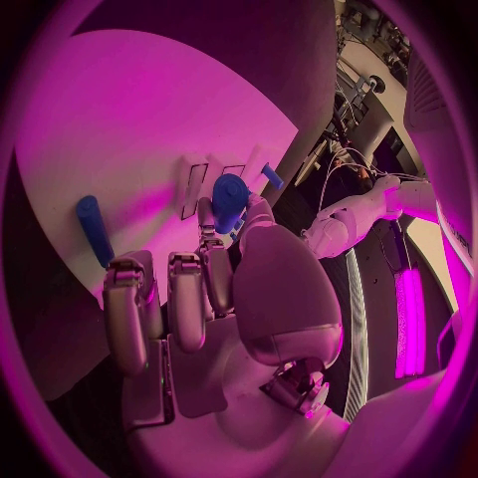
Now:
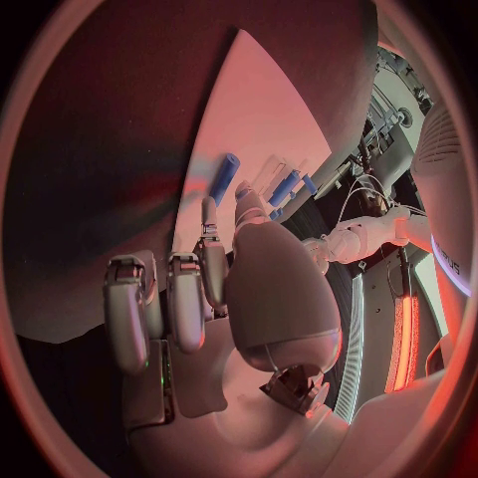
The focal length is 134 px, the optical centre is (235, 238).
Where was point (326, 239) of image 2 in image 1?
[306, 235]
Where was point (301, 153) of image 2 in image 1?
[243, 141]
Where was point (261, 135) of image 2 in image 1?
[130, 146]
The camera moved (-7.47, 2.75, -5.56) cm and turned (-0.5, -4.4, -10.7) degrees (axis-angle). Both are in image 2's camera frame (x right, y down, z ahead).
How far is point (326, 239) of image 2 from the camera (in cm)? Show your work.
In image 1: (306, 235)
Lens distortion: too large to triangulate
Estimated depth ~ 36.5 cm
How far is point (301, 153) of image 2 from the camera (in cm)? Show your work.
In image 1: (243, 141)
Lens distortion: too large to triangulate
Estimated depth ~ 19.4 cm
